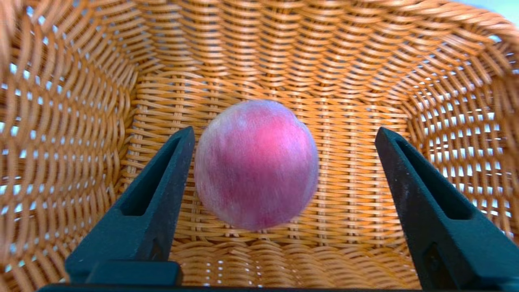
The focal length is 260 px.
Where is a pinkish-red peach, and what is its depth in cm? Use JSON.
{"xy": [256, 164], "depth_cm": 12.4}
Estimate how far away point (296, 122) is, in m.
0.139
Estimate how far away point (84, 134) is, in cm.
15.3
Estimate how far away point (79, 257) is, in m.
0.064
